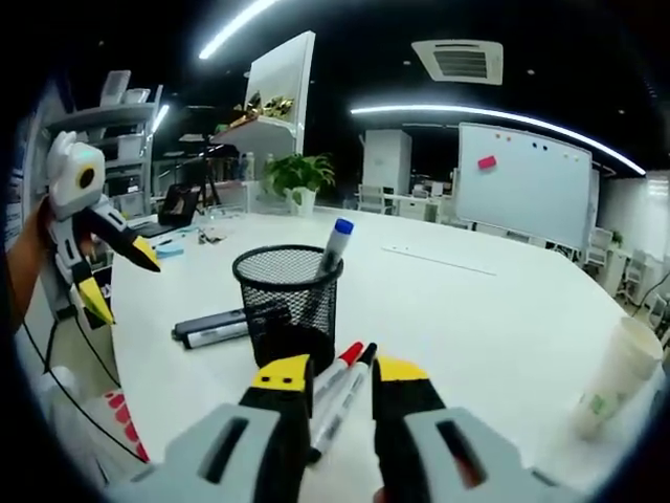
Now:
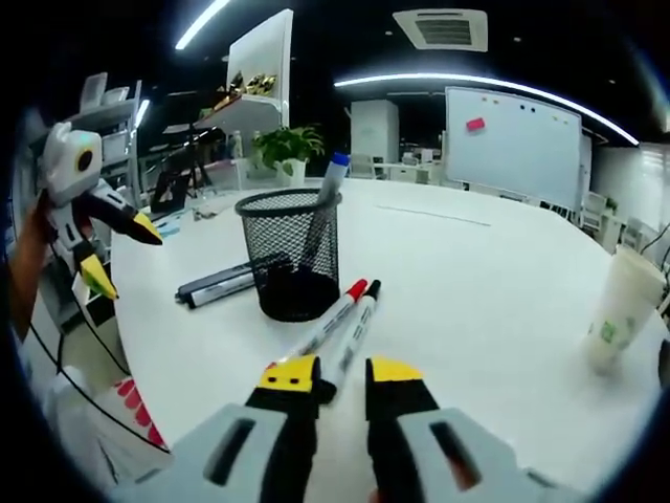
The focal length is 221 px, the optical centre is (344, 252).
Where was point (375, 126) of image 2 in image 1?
[387, 156]
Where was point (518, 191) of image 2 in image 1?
[525, 230]
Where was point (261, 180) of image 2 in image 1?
[270, 204]
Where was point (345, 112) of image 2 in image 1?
[360, 140]
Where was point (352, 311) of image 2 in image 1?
[344, 378]
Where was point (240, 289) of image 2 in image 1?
[235, 337]
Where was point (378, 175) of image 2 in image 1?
[387, 207]
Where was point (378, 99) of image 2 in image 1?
[392, 128]
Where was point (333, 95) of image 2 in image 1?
[349, 122]
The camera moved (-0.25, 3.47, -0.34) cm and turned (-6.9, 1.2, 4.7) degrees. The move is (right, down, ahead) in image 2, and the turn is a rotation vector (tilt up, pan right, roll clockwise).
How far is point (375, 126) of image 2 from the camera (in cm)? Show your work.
Match in image 1: (387, 156)
Lens distortion: too large to triangulate
Depth by eye ≈ 504.2 cm
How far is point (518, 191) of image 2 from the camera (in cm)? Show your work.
Match in image 1: (525, 230)
Lens distortion: too large to triangulate
Depth by eye ≈ 92.9 cm
